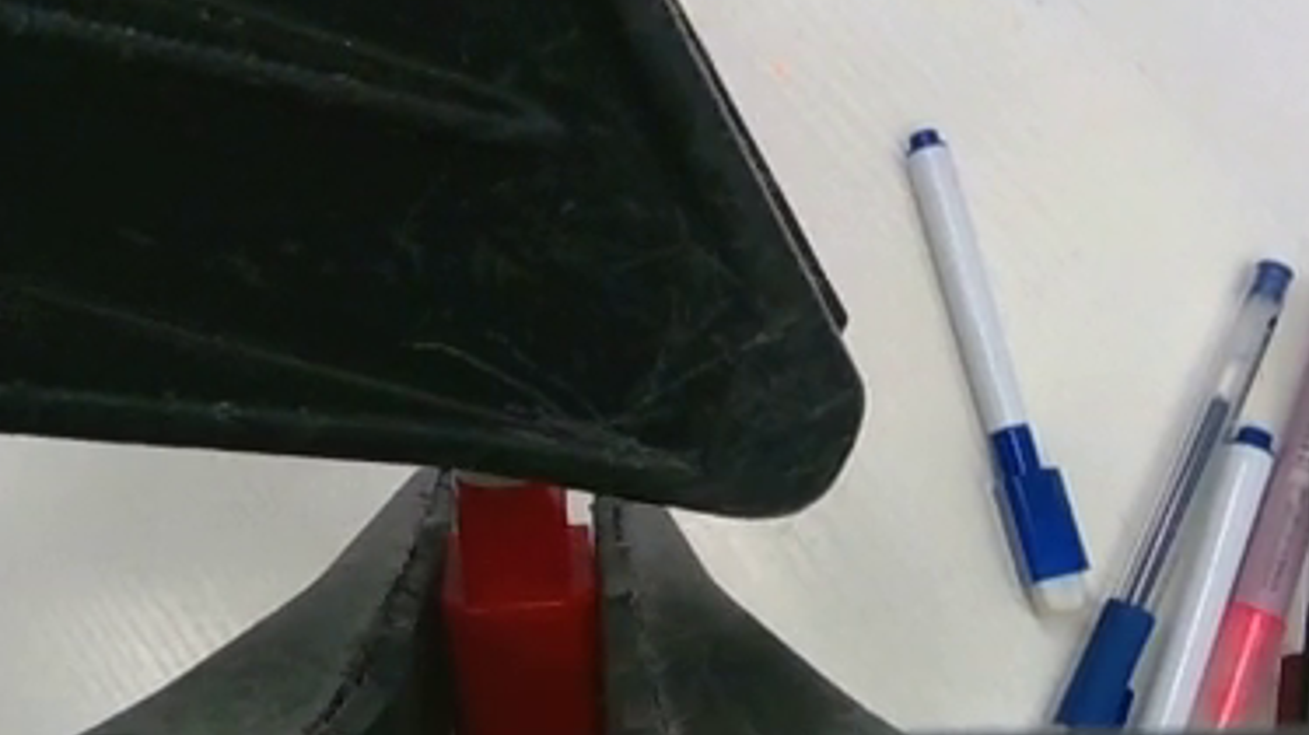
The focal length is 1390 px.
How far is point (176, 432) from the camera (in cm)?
8.9
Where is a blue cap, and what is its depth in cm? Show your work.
Position in the image: (1030, 491)
Edge pixels: (1011, 427), (1055, 574)
Size in the image = √((1055 − 1011)² + (574 − 427)²) = 153 px
True size ≈ 3.2 cm
Depth = focal length × true size / size in the image = 1390 × 3.2 / 153 = 29.1 cm
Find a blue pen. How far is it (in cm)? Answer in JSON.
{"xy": [1100, 694], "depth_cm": 27.8}
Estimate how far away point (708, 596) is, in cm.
10.4
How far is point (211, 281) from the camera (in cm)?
8.9
